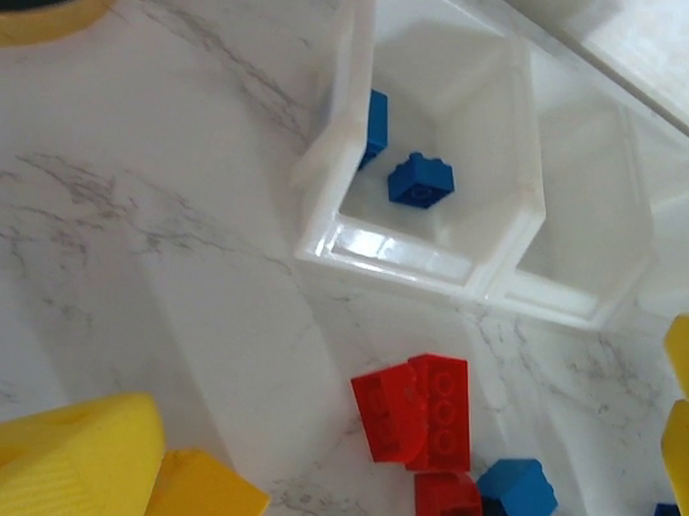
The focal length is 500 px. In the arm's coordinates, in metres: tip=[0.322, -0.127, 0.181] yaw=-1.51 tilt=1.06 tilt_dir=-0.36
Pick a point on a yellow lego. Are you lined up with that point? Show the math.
Yellow lego: pixel (206, 510)
Going straight down, the gripper lands at: (209, 447)
Error right in the image ≈ 0.003 m
Error up in the image ≈ -0.023 m
Image right, in the arm's axes = (cos(yaw), sin(yaw)) = (cos(-1.51), sin(-1.51)) = (0.061, -0.998)
Image up, in the arm's axes = (-sin(yaw), cos(yaw)) = (0.998, 0.061)
Move = error right * image right + error up * image up = 0.003 * (0.061, -0.998) + (-0.023) * (0.998, 0.061) = (-0.023, -0.004) m
Goal = tip + move = (0.322, -0.127) + (-0.023, -0.004) = (0.299, -0.131) m
Length of the move = sqrt((-0.023)^2 + (-0.004)^2) = 0.023 m
Lined up (within 0.02 m)? 0.023 >= 0.02, so no
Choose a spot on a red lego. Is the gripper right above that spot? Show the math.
Red lego: pixel (448, 497)
Going straight down, the gripper lands at: (209, 447)
Error right in the image ≈ 0.129 m
Error up in the image ≈ -0.019 m
Image right, in the arm's axes = (cos(yaw), sin(yaw)) = (cos(-1.51), sin(-1.51)) = (0.061, -0.998)
Image up, in the arm's axes = (-sin(yaw), cos(yaw)) = (0.998, 0.061)
Move = error right * image right + error up * image up = 0.129 * (0.061, -0.998) + (-0.019) * (0.998, 0.061) = (-0.011, -0.130) m
Goal = tip + move = (0.322, -0.127) + (-0.011, -0.130) = (0.311, -0.257) m
Length of the move = sqrt((-0.011)^2 + (-0.130)^2) = 0.130 m
Lined up (within 0.02 m)? 0.130 >= 0.02, so no
